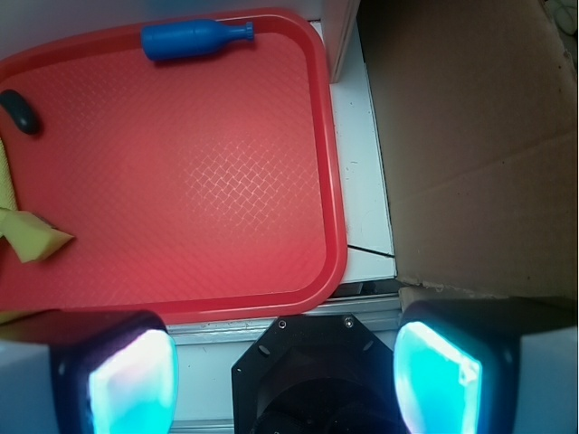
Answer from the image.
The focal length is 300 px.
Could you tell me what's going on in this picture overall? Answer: A camera looks down on a red tray holding a blue bottle-shaped object, a small dark rounded object and something yellow at the left edge. Brown cardboard fills the right side. Along the bottom are dark gripper parts with glowing, pale cyan and pinkish surfaces.
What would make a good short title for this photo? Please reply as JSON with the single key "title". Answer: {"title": "Gripper above a red tray with a blue bottle"}
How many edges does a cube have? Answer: A cube has 12 edges.
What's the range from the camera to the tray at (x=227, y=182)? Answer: 306 millimeters
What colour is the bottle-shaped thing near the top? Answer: Blue
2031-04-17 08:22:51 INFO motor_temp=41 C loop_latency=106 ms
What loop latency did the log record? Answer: The log recorded a loop latency of 106 ms.
